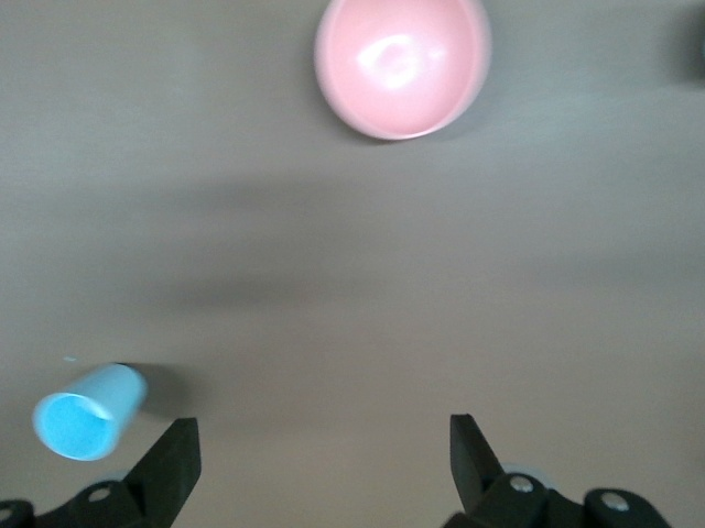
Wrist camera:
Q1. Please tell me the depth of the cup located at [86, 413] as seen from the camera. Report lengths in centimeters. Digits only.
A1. 44.0

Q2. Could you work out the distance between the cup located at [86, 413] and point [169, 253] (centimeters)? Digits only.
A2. 18.6

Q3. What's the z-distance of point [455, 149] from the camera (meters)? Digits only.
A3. 0.412

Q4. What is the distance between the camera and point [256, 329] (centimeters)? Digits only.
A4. 46.9

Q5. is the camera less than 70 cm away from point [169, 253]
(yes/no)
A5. yes

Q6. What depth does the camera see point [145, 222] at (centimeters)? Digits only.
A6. 44.1

